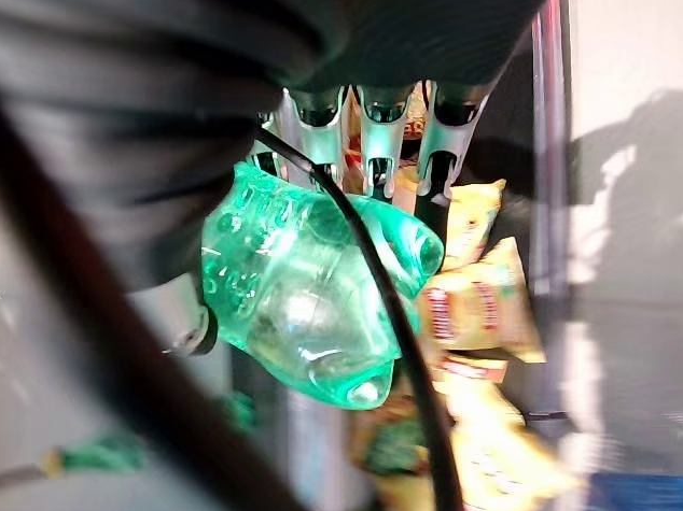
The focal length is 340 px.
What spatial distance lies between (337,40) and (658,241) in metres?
0.48

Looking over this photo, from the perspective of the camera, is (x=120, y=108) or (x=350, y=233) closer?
(x=120, y=108)

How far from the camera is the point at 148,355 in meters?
0.12

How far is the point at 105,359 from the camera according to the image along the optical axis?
0.378 feet

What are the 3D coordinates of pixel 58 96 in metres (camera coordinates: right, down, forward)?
(-0.050, -0.028, 0.060)

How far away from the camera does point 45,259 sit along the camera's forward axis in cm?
8.9

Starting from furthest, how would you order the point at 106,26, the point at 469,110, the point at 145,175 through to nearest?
the point at 469,110, the point at 145,175, the point at 106,26

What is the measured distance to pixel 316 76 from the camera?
0.269ft

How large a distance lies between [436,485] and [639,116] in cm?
50.5

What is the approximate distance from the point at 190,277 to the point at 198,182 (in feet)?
0.14

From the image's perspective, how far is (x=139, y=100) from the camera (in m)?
0.06

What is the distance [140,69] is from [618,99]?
53.3 centimetres

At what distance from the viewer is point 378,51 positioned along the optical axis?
0.07 metres

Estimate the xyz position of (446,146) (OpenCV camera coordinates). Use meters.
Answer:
(0.045, -0.047, 0.152)

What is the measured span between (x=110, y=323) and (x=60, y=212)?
42mm

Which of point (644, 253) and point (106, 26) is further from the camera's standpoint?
point (644, 253)

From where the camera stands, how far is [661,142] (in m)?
0.40

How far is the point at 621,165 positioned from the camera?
419 millimetres

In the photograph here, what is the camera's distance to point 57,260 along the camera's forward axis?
0.288ft

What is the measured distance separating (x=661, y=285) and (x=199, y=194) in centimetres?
49.7

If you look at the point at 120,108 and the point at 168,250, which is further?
the point at 168,250

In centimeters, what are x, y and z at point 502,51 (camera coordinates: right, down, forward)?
(3.5, -4.5, 8.0)

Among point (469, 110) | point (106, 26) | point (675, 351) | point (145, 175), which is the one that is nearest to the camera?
point (106, 26)
